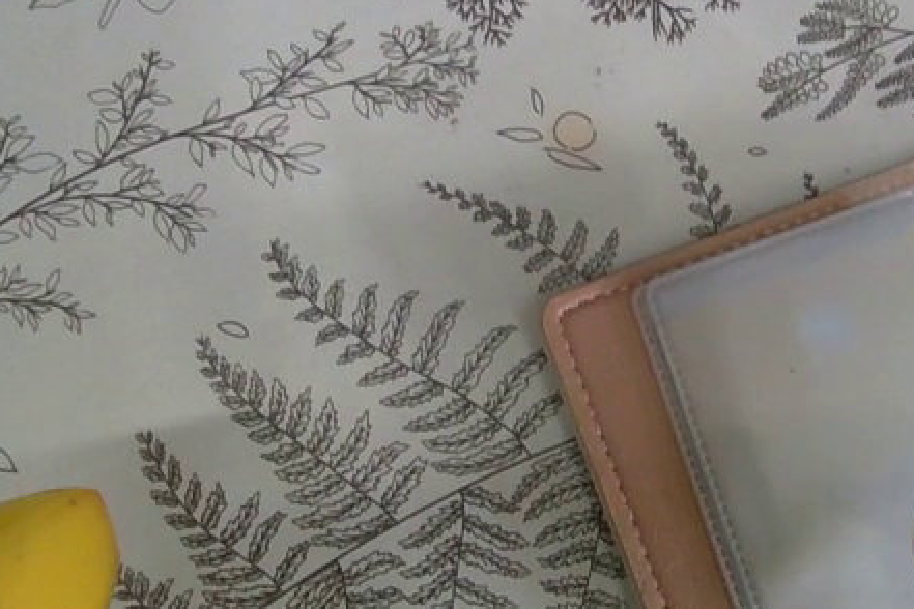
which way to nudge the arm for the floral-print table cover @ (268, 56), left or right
Left.
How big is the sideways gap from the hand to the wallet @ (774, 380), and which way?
44mm to the right.
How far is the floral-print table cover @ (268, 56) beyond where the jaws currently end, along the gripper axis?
72mm.
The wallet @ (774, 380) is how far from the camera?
135mm.
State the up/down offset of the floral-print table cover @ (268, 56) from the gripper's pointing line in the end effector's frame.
36mm up.
